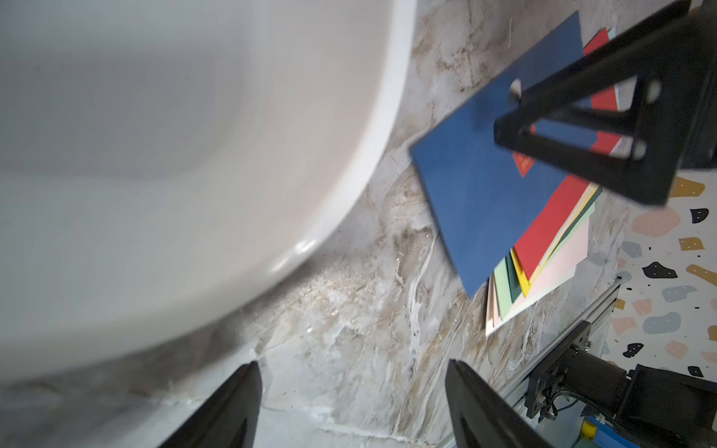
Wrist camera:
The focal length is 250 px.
deeper of the point at (567,345) and the point at (645,161) ... The point at (567,345).
deeper of the point at (566,394) and the point at (65,166) ... The point at (566,394).
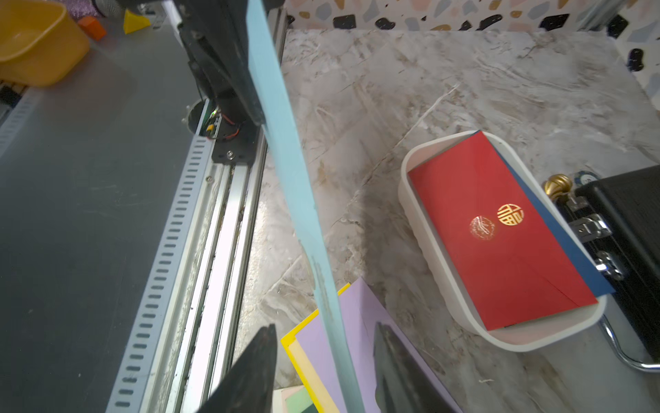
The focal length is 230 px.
deeper of the point at (432,105) and the point at (286,327) ... The point at (432,105).
deeper of the point at (517,180) and the point at (140,195) ... The point at (140,195).
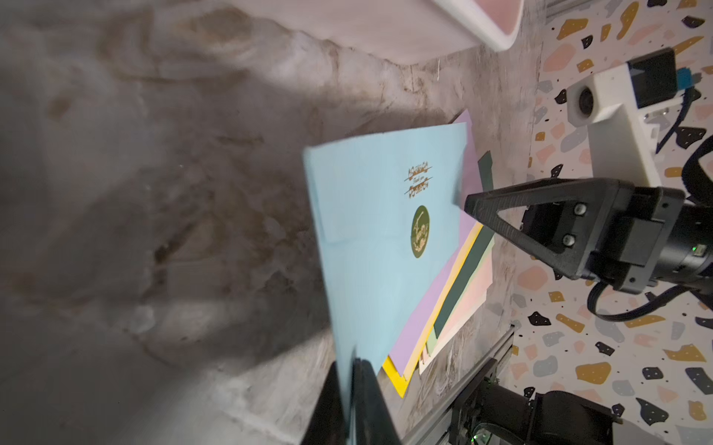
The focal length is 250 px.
deeper of the point at (272,318) and the point at (86,252) ... The point at (272,318).
deeper of the point at (637,283) and the point at (264,346) ... The point at (637,283).
